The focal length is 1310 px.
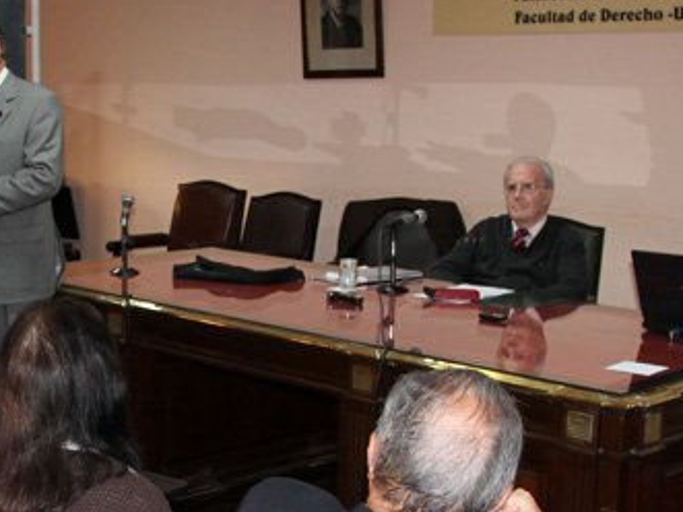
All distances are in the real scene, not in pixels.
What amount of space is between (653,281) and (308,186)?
320cm

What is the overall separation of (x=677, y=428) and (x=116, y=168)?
528 centimetres

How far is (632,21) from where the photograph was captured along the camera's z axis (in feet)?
18.4

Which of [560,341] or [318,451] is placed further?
[318,451]

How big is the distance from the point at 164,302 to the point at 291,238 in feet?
6.78

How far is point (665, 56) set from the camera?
554cm

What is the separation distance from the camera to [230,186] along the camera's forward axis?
7155 mm

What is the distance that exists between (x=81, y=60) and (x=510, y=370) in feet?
18.1

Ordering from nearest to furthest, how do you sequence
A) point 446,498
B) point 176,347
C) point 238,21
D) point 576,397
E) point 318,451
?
1. point 446,498
2. point 576,397
3. point 176,347
4. point 318,451
5. point 238,21

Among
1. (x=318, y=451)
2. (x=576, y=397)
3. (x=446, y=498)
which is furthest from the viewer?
(x=318, y=451)

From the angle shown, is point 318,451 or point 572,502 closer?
point 572,502

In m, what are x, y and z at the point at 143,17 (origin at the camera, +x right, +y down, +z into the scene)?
(-1.18, -1.42, 7.79)

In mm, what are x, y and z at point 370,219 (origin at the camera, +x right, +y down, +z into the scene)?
(131, -169, 6306)

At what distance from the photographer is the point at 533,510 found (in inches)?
75.5

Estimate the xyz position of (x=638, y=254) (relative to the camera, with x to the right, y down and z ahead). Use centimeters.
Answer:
(83, 0, 386)

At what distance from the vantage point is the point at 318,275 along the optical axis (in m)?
5.02

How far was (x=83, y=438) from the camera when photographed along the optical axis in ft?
7.26

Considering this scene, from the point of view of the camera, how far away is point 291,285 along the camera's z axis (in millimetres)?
4770

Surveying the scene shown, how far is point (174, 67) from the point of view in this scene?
7665 millimetres

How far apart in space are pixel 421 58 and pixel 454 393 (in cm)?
461

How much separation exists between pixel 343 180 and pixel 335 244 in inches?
13.5

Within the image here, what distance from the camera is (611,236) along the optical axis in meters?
5.76

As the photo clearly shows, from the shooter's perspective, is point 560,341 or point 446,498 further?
point 560,341
